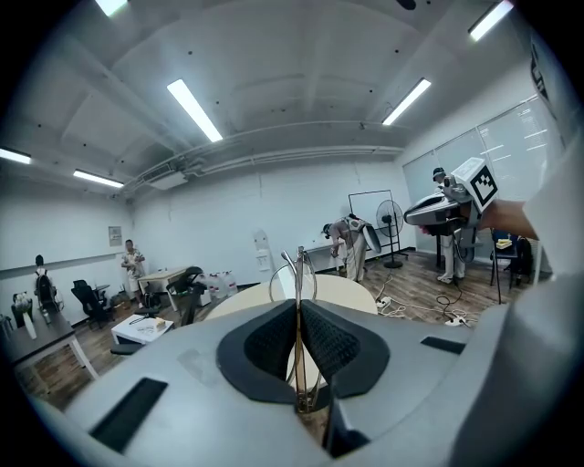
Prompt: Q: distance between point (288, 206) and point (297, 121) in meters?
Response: Roughly 2.09m in a straight line.

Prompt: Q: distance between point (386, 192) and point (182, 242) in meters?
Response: Roughly 5.18m in a straight line.

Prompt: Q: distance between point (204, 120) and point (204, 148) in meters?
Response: Roughly 1.36m in a straight line.

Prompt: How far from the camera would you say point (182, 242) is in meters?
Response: 2.89m.

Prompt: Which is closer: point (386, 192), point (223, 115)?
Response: Point (223, 115) is the nearer one.

